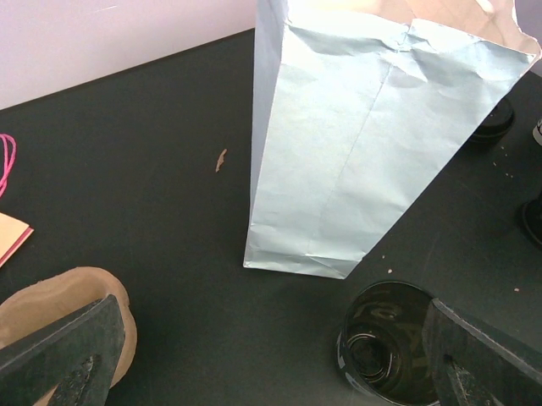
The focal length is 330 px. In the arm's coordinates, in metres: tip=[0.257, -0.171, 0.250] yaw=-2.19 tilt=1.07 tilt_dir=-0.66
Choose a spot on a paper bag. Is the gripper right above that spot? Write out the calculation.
Paper bag: pixel (373, 89)
Spot straight below the gripper: (258, 400)
Gap right in the picture ≈ 0.052 m
Gap up in the picture ≈ 0.122 m
Picture right, in the arm's axes = (cos(yaw), sin(yaw)) = (cos(-2.19), sin(-2.19)) = (-0.580, -0.814)
Picture up, in the arm's axes = (-sin(yaw), cos(yaw)) = (0.814, -0.580)
Move = gap right * picture right + gap up * picture up = 0.052 * (-0.580, -0.814) + 0.122 * (0.814, -0.580) = (0.069, -0.113) m
Goal = tip + move = (0.257, -0.171) + (0.069, -0.113) = (0.326, -0.284) m
Distance to move = sqrt(0.069^2 + (-0.113)^2) = 0.132 m
Lined up (within 0.02 m)? 0.132 >= 0.02, so no
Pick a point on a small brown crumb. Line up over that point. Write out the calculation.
Small brown crumb: pixel (221, 158)
Spot straight below the gripper: (258, 400)
Gap right in the picture ≈ -0.057 m
Gap up in the picture ≈ 0.277 m
Picture right, in the arm's axes = (cos(yaw), sin(yaw)) = (cos(-2.19), sin(-2.19)) = (-0.580, -0.814)
Picture up, in the arm's axes = (-sin(yaw), cos(yaw)) = (0.814, -0.580)
Move = gap right * picture right + gap up * picture up = -0.057 * (-0.580, -0.814) + 0.277 * (0.814, -0.580) = (0.259, -0.114) m
Goal = tip + move = (0.257, -0.171) + (0.259, -0.114) = (0.516, -0.285) m
Distance to move = sqrt(0.259^2 + (-0.114)^2) = 0.283 m
Lined up already (within 0.02 m)? 0.283 >= 0.02, so no
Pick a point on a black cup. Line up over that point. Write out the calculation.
Black cup: pixel (383, 361)
Spot straight below the gripper: (258, 400)
Gap right in the picture ≈ 0.117 m
Gap up in the picture ≈ 0.033 m
Picture right, in the arm's axes = (cos(yaw), sin(yaw)) = (cos(-2.19), sin(-2.19)) = (-0.580, -0.814)
Picture up, in the arm's axes = (-sin(yaw), cos(yaw)) = (0.814, -0.580)
Move = gap right * picture right + gap up * picture up = 0.117 * (-0.580, -0.814) + 0.033 * (0.814, -0.580) = (-0.041, -0.114) m
Goal = tip + move = (0.257, -0.171) + (-0.041, -0.114) = (0.216, -0.285) m
Distance to move = sqrt((-0.041)^2 + (-0.114)^2) = 0.121 m
Lined up already (within 0.02 m)? 0.121 >= 0.02, so no
